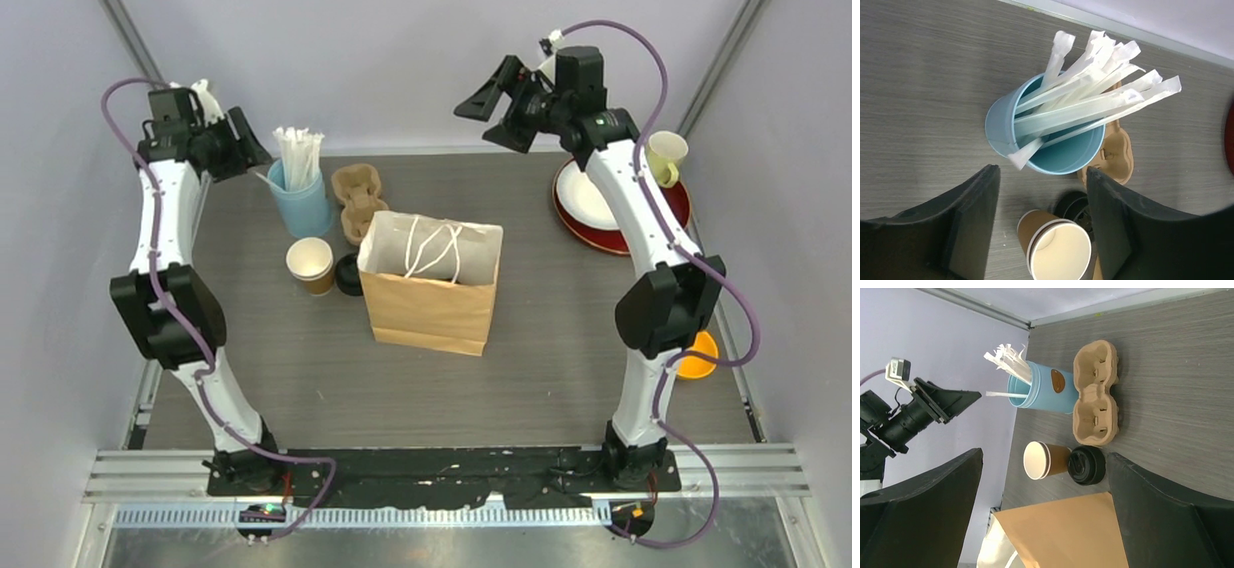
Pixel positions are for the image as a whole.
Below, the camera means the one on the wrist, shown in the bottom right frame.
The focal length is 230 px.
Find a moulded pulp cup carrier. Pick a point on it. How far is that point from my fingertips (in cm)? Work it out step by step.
Where the fingertips would meet: at (1043, 455), depth ≈ 14.9 cm
Moulded pulp cup carrier: at (1096, 393), depth ≈ 45.9 cm
Forward = object depth - fingertip depth = 45.9 - 14.9 = 31.0 cm
Right of the fingertips ≈ 10.1 cm
Down from the fingertips ≈ -8.7 cm
Total distance = √(forward² + right² + down²) = √(31.0² + 10.1² + (-8.7)²) = 33.7 cm
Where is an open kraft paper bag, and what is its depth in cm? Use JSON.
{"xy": [1064, 533], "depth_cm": 32.0}
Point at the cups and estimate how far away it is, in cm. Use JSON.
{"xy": [1048, 459], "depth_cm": 50.5}
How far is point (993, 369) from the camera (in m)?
0.80
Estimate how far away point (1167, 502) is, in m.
0.07
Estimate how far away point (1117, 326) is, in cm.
49.5
